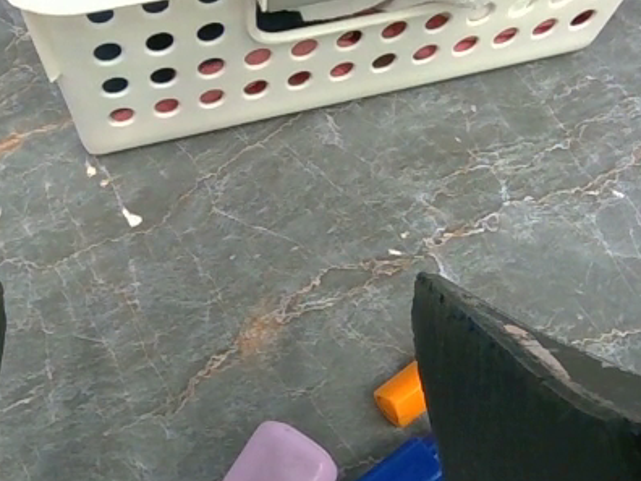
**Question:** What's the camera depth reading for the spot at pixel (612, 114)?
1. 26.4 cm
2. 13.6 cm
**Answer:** 1

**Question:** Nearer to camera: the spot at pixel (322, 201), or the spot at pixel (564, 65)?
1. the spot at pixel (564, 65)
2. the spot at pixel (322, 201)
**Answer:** 2

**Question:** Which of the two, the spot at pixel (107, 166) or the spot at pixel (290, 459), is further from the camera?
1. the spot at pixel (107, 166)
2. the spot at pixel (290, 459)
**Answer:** 1

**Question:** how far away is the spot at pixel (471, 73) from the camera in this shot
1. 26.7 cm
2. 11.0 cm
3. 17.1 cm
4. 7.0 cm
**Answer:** 1

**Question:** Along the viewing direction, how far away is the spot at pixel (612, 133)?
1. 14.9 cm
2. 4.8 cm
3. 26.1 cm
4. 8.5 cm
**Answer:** 3

